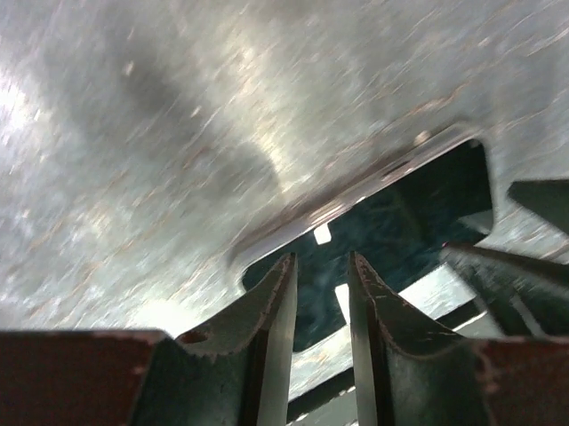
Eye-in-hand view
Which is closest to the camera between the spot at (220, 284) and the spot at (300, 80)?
the spot at (300, 80)

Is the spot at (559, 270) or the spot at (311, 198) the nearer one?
the spot at (559, 270)

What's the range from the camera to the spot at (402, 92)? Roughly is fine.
177 mm

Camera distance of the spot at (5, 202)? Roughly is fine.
143 mm

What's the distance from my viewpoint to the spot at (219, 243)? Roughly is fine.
180 mm

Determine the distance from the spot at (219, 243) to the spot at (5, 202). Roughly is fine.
78 mm

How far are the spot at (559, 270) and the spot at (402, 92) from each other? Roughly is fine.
103 mm

